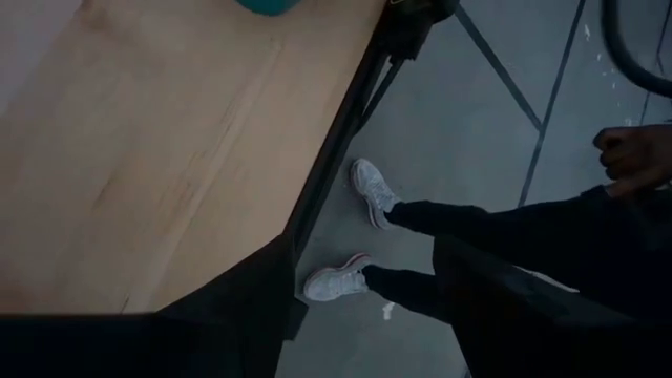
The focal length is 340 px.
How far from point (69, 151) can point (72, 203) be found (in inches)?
0.98

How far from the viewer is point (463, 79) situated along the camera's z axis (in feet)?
5.583

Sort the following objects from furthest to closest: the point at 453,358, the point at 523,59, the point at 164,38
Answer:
the point at 523,59, the point at 453,358, the point at 164,38

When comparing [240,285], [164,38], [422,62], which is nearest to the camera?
[240,285]

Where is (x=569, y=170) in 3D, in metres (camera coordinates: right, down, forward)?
(1.715, -0.163, 2.499)

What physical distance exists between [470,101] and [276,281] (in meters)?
1.866

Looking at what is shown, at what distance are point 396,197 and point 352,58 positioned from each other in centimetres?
112.3

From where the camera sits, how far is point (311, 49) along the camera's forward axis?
0.780 feet

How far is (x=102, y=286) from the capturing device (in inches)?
6.81

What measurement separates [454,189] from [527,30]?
1147 millimetres

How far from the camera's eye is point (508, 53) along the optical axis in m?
1.915

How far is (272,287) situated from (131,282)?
0.144m

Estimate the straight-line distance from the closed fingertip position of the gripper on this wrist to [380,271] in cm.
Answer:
124.1

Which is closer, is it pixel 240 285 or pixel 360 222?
pixel 240 285

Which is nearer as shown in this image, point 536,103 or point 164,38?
point 164,38

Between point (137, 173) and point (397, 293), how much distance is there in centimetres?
113.9

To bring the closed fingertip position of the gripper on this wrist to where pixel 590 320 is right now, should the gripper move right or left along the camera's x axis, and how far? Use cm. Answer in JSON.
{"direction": "right", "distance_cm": 3.2}

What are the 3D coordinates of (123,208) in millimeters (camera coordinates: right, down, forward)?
(-113, 8, 177)

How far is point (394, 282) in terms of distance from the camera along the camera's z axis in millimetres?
1231

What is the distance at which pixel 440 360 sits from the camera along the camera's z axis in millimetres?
1751

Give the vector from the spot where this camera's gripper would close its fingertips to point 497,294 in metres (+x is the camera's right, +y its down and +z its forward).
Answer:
(0.023, 0.002, -0.038)

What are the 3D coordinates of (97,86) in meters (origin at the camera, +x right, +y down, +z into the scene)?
(-0.120, -0.053, 0.167)

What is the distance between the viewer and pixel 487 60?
1.821 meters

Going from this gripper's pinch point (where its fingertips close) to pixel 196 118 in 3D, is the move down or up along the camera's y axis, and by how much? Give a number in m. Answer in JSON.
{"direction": "up", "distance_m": 0.062}

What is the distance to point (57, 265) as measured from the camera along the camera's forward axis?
0.161 meters

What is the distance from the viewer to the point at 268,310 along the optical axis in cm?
7.6

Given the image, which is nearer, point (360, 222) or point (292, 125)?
point (292, 125)
